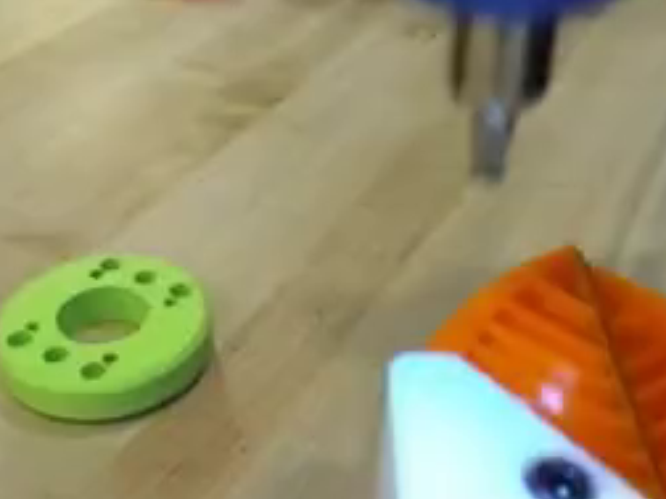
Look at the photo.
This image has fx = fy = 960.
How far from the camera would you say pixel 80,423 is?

Pixel 80,423 sits about 38.2 centimeters away.

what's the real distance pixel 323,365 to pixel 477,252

Roughly 11.3 centimeters.

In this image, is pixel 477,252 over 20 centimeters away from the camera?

Yes.

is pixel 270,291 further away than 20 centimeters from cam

Yes.

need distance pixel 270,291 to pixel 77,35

It comes to 31.5 centimeters.

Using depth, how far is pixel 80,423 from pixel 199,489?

They're about 6.0 centimeters apart.

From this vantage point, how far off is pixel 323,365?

It's 41.2 centimeters away.

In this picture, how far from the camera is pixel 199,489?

Depth: 35.7 centimeters.

